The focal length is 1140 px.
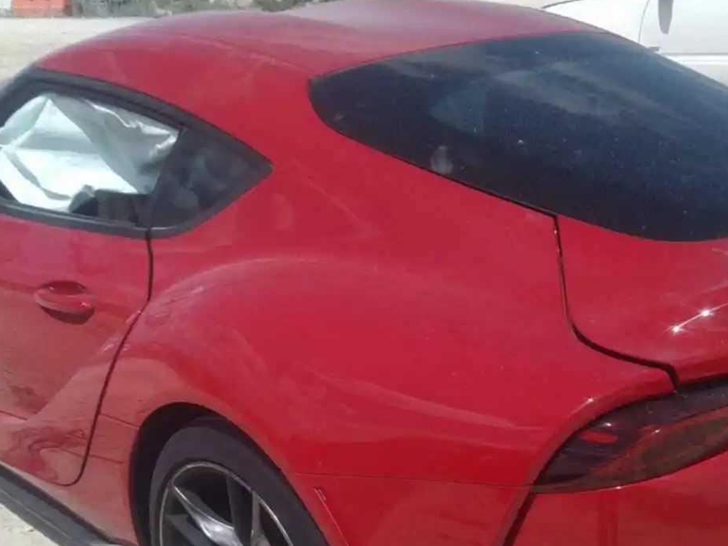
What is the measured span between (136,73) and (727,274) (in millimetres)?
1674

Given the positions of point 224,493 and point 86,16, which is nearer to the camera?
point 224,493

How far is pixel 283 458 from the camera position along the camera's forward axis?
87.9 inches

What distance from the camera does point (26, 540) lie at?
145 inches

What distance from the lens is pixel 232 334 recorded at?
238cm

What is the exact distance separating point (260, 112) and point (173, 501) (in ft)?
3.06

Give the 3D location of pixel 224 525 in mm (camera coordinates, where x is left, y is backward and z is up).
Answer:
(318, -2581, -575)

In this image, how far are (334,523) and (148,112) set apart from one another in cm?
126

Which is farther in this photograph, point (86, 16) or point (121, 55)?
point (86, 16)

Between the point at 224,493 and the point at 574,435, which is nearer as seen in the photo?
the point at 574,435

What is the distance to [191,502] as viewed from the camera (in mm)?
2632

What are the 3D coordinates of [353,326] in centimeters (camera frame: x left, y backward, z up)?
(2, -219, -10)

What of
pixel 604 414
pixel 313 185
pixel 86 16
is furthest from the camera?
pixel 86 16

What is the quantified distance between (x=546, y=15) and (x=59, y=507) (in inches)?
78.6

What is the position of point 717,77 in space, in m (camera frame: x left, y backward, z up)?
(-2.64, -8.59, 1.46)

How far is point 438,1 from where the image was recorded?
3428 millimetres

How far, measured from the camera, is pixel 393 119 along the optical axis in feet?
8.31

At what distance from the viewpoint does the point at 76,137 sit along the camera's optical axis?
343 cm

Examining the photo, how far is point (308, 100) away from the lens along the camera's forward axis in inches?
104

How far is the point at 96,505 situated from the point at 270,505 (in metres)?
0.85

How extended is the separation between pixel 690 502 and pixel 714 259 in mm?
465

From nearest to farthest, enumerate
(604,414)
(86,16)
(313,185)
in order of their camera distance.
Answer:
(604,414), (313,185), (86,16)

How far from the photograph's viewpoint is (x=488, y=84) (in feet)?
8.91
